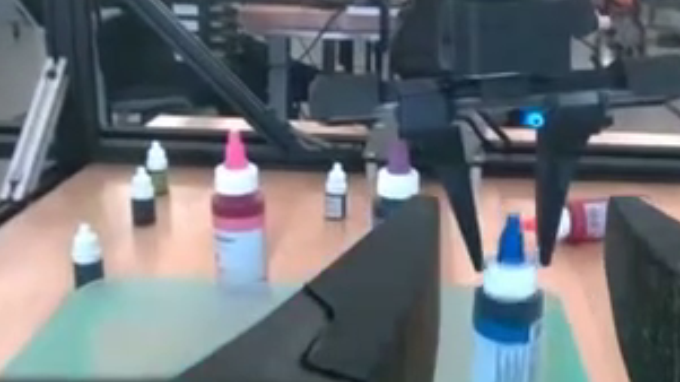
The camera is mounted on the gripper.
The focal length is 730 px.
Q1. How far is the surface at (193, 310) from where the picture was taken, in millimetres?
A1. It's about 420 mm away.

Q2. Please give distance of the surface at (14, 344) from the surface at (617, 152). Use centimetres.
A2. I get 59.3 cm.

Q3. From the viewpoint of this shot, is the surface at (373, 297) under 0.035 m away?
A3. No.

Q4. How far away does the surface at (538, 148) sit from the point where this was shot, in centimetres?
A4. Maybe 35.2 cm.

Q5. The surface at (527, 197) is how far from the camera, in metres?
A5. Approximately 0.710 m.

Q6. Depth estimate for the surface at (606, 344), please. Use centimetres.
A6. Around 46.7 cm.

